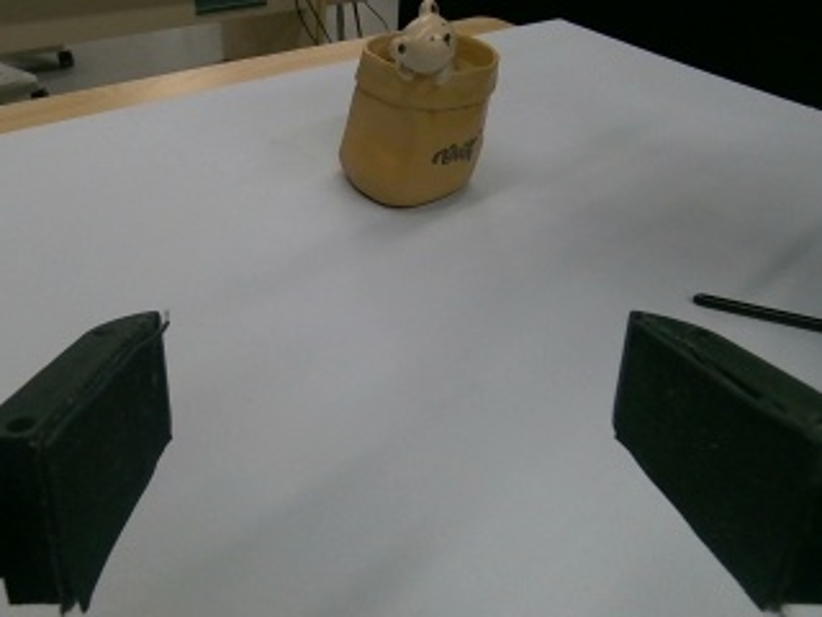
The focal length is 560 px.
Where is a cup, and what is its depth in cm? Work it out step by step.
Position in the image: (419, 137)
Edge pixels: (354, 90), (484, 121)
Size in the image = √((484 - 354)² + (121 - 90)²) = 134 px
True size ≈ 7.4 cm
Distance = focal length · true size / size in the image = 560 · 7.4 / 134 = 30.9 cm
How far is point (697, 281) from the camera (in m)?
0.294
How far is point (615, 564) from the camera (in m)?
0.180
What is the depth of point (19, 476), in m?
0.060
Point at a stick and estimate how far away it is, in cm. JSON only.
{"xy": [787, 317], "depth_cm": 27.0}
